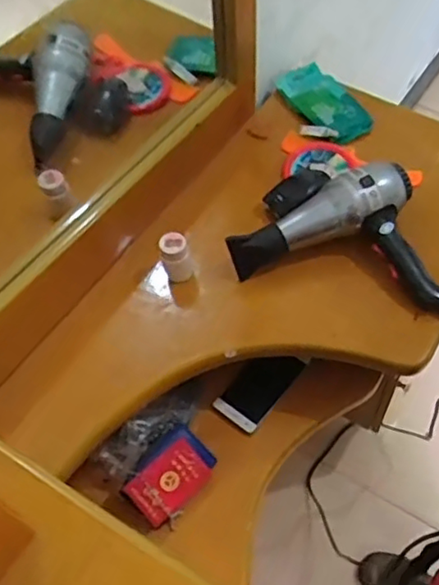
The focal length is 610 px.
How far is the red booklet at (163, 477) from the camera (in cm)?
75.3
